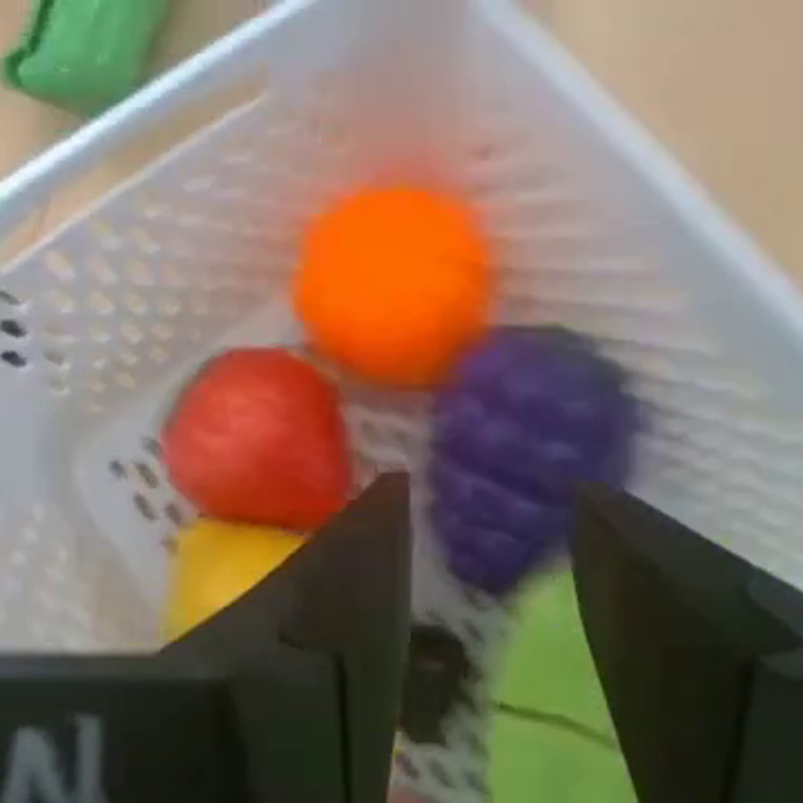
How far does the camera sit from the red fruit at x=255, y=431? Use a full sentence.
From where the picture was taken, the red fruit at x=255, y=431 is about 15.9cm away.
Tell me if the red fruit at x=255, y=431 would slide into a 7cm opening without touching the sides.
yep
